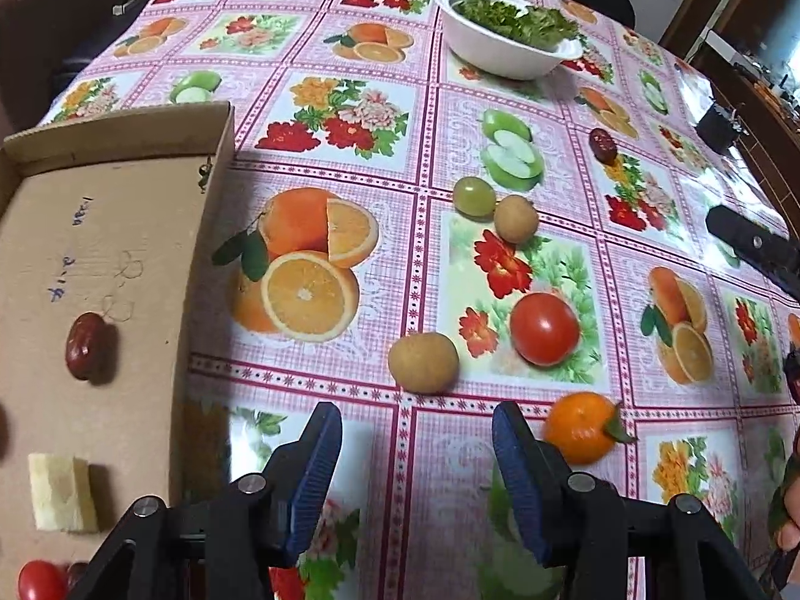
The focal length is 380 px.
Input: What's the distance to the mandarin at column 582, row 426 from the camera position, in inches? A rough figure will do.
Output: 5in.
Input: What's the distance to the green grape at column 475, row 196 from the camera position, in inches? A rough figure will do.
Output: 8in.
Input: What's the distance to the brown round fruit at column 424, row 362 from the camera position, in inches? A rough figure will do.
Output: 6in.
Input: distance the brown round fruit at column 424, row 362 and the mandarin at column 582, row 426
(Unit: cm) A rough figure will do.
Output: 7cm.
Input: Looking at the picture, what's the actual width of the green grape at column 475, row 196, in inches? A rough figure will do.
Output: 1in.
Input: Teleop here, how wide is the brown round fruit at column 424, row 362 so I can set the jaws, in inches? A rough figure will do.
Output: 1in.
